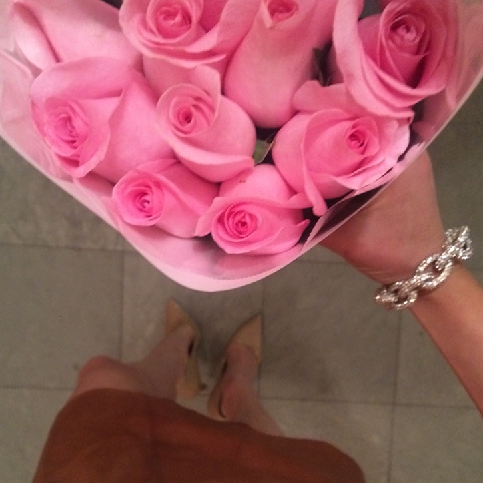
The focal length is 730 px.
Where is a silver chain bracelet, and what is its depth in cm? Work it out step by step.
Pixel: (428, 272)
Endpoints: (385, 307), (469, 238)
Apparent size = sqrt((469 - 385)**2 + (307 - 238)**2) = 109 px
Actual size ~ 6.3 cm
Depth = focal length * actual size / apparent size = 730 * 6.3 / 109 = 42.2 cm
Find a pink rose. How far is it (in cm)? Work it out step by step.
Pixel: (96, 117)
Endpoints: (36, 78), (168, 156)
Apparent size = sqrt((168 - 36)**2 + (156 - 78)**2) = 153 px
Actual size ~ 7.3 cm
Depth = focal length * actual size / apparent size = 730 * 7.3 / 153 = 34.8 cm
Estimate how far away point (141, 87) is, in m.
0.350
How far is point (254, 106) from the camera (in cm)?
35.0
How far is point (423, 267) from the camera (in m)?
0.416
